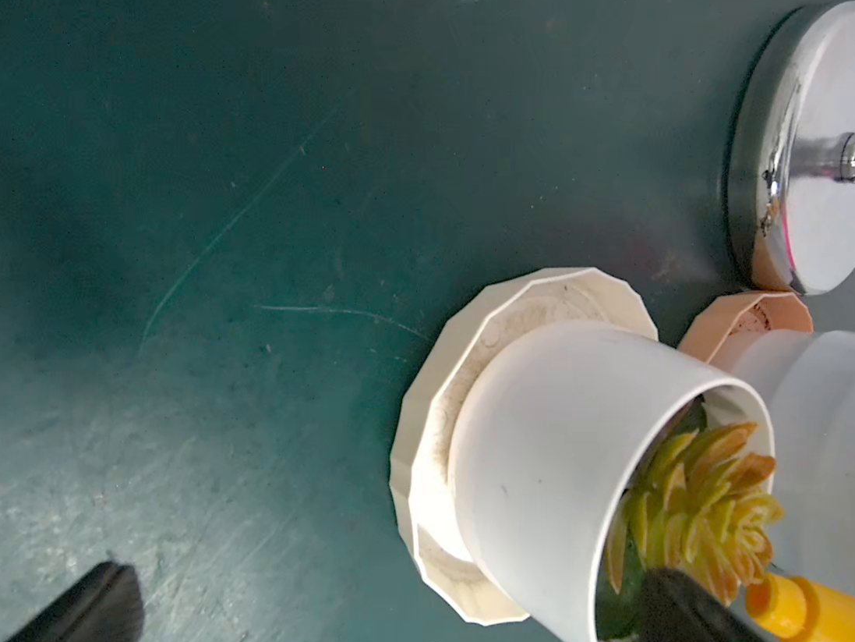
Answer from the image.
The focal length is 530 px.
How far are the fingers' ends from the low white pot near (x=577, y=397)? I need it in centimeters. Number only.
8

